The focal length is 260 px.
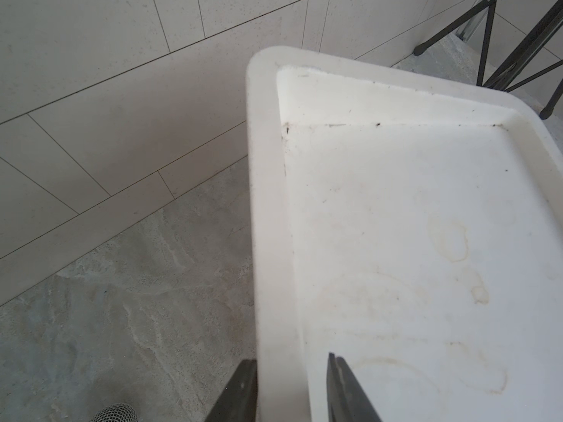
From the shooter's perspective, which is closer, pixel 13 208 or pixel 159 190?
pixel 13 208

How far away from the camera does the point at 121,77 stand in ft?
0.790

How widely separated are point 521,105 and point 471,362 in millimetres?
173

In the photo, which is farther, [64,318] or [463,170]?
[64,318]

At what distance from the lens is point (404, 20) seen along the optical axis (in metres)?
0.470

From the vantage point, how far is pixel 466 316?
0.121m

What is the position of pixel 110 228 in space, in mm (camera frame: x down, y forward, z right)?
(22, 348, -222)

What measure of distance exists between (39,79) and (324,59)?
214 mm

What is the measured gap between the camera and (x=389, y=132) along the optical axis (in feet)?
0.535

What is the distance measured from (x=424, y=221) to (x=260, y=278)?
102 mm

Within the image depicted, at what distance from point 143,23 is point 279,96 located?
165mm

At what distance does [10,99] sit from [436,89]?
299mm

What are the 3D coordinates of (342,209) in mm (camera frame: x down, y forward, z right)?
(0, 138, 33)

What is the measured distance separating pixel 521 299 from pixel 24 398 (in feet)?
1.510

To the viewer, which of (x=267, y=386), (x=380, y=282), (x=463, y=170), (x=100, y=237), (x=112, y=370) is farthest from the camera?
(x=100, y=237)

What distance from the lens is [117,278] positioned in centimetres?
34.2

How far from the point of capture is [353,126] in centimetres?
16.1

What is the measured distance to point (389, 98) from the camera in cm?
15.3

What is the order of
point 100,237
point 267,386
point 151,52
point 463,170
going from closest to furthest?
point 267,386 < point 463,170 < point 151,52 < point 100,237

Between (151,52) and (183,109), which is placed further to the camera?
(183,109)

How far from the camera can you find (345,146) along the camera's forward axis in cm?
15.4

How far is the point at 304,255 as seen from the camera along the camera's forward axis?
0.124 m

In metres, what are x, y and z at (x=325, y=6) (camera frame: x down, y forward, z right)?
(-0.244, 0.333, 0.057)
